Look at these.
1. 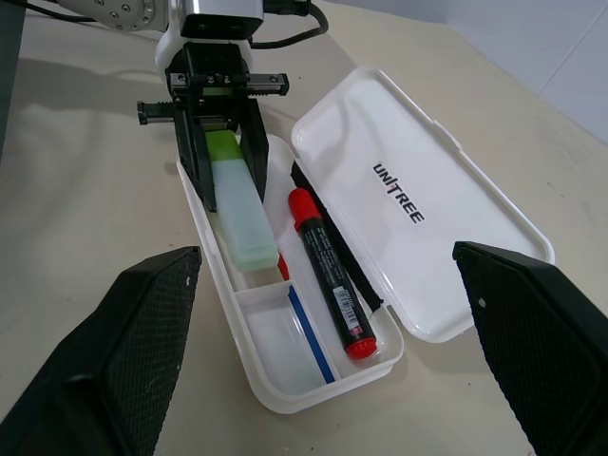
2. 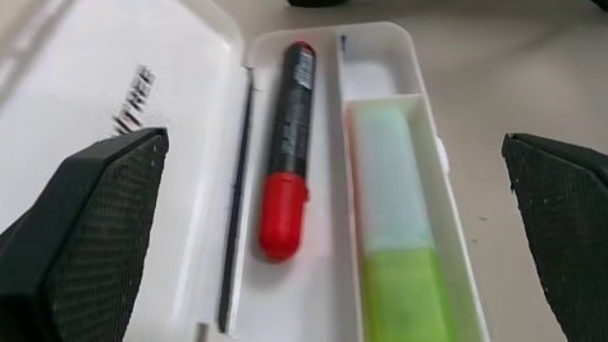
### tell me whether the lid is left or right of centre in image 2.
left

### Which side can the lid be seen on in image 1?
right

